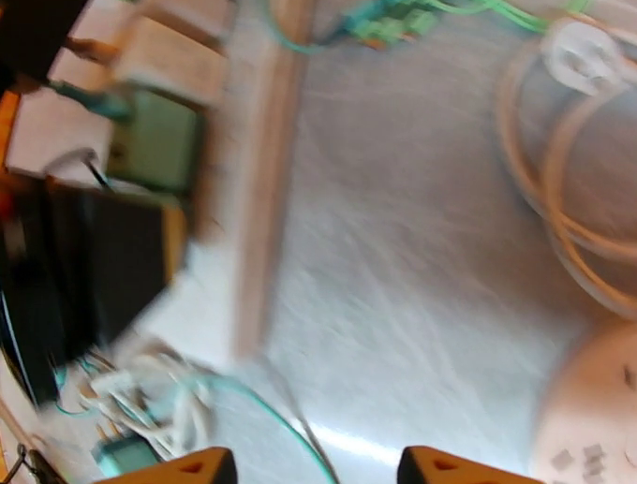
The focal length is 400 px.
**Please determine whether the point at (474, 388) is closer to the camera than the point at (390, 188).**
yes

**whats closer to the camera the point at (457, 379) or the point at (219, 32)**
Checking the point at (457, 379) against the point at (219, 32), the one with less depth is the point at (457, 379).

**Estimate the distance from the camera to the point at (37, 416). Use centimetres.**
The camera is separated from the point at (37, 416) by 35.7 cm.

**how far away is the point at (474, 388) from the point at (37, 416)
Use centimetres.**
The 3D distance between the point at (37, 416) and the point at (474, 388) comes to 49.2 cm.

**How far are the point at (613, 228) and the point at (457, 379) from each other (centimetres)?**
A straight line from the point at (613, 228) to the point at (457, 379) would be 9.8 cm long.

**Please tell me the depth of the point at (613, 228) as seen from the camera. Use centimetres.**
The camera sees the point at (613, 228) at a depth of 13.3 cm.

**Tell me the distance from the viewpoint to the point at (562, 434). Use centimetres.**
The depth of the point at (562, 434) is 13.4 cm.

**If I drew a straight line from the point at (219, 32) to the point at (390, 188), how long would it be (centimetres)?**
The direct distance between the point at (219, 32) and the point at (390, 188) works out to 13.2 cm.

